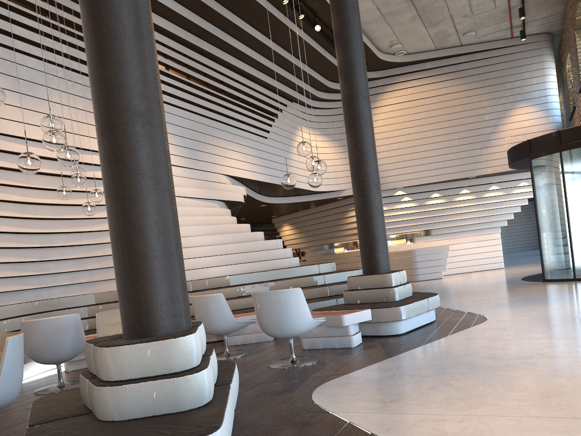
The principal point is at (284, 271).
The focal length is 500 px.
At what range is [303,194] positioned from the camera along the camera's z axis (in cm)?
1445

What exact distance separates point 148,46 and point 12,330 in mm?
5098

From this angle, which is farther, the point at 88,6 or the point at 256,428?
the point at 256,428

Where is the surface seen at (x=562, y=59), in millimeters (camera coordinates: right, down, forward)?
(7695, -5890, 13853)

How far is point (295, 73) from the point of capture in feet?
40.4

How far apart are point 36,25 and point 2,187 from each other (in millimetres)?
2147

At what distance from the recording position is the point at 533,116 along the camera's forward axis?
43.5 feet

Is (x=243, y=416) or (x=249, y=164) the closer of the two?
(x=243, y=416)

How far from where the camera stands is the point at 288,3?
386 inches

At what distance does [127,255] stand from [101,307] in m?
5.22

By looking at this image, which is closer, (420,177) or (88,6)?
(88,6)

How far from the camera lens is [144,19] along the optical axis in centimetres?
267

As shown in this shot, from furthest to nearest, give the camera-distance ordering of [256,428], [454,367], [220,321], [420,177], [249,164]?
[420,177] > [249,164] > [220,321] > [454,367] > [256,428]

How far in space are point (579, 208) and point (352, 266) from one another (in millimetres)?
7845

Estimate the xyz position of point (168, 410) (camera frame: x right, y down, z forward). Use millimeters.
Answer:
(-556, 664, 2399)

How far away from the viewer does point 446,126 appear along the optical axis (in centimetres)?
1378

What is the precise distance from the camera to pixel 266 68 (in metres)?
11.3

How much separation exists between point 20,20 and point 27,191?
2.06 metres

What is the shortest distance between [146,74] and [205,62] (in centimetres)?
781

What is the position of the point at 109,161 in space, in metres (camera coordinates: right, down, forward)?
(-0.91, -0.58, 2.61)

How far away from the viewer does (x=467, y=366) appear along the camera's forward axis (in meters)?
4.01

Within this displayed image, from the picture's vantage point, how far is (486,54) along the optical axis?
13369 millimetres

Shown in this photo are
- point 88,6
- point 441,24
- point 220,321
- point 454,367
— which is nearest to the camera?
point 88,6
